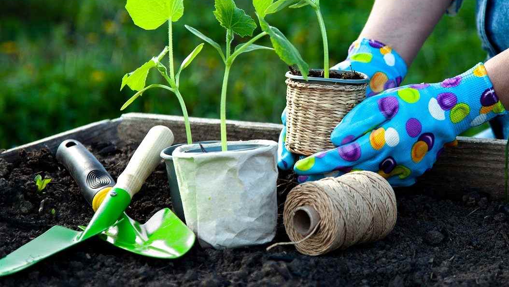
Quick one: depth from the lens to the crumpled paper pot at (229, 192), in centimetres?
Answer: 96.3 cm
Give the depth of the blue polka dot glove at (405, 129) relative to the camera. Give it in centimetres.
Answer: 106.4 cm
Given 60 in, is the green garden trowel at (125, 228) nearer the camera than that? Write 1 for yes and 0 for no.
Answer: 1
